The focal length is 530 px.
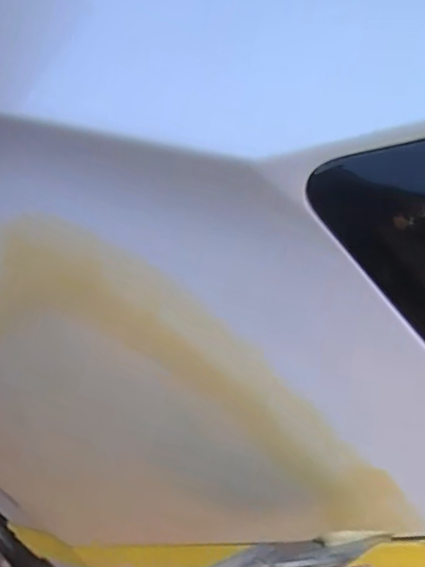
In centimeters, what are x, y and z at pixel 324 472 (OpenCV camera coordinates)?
(4.9, 8.2, 25.2)

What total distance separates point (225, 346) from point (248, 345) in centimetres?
1.2

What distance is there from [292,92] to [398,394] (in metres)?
0.23

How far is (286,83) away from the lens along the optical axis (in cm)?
36.1

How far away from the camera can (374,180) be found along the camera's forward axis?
19.6 centimetres

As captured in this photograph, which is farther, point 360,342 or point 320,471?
point 320,471

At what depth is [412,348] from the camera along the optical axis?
8.41 inches

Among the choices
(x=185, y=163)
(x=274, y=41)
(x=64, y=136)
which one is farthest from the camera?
(x=274, y=41)

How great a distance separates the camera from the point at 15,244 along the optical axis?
0.932ft

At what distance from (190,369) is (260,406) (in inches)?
1.43

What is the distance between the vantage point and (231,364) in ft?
0.82

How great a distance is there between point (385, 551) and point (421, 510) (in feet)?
0.11

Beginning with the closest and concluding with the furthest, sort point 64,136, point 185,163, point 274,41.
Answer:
point 185,163 → point 64,136 → point 274,41

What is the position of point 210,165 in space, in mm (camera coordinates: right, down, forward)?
(-1, -49, 215)

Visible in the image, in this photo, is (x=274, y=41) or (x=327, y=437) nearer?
(x=327, y=437)

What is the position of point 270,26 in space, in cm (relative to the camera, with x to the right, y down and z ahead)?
(3.4, -15.1, 30.0)

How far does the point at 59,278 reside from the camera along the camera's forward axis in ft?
0.90

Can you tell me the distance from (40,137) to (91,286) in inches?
3.10

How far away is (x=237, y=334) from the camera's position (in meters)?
0.24

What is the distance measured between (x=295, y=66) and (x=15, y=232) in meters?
0.20

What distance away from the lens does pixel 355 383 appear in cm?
22.6

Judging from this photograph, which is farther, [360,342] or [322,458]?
[322,458]

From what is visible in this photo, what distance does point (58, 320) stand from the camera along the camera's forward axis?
0.28 meters
